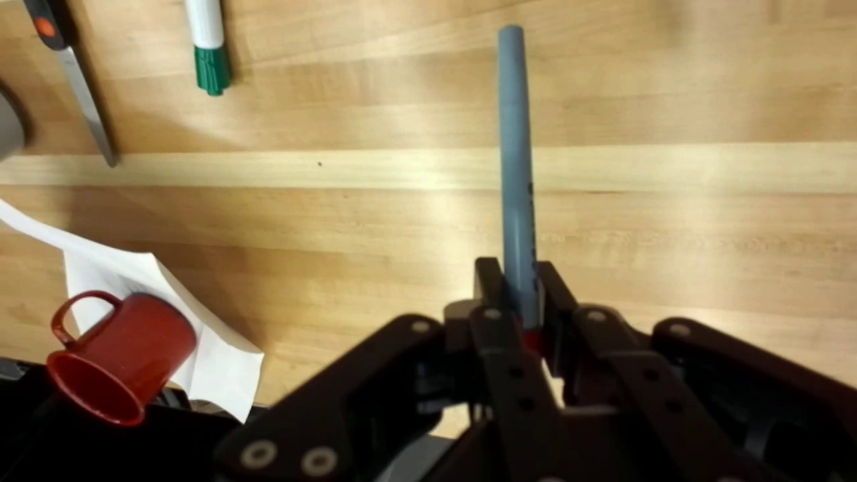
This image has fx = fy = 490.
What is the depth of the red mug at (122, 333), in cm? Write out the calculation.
Real size ≈ 10.9 cm
Edge pixels: (74, 400), (151, 295)
Apparent size = √((151 − 74)² + (400 − 295)²) = 130 px
Depth = focal length × real size / apparent size = 490 × 10.9 / 130 = 41.1 cm
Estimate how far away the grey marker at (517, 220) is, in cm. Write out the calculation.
Real size ≈ 9.6 cm
Edge pixels: (508, 26), (523, 327)
Apparent size = √((523 − 508)² + (327 − 26)²) = 301 px
Depth = focal length × real size / apparent size = 490 × 9.6 / 301 = 15.6 cm
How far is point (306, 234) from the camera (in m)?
0.350
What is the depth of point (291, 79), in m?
0.282
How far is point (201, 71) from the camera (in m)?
0.278
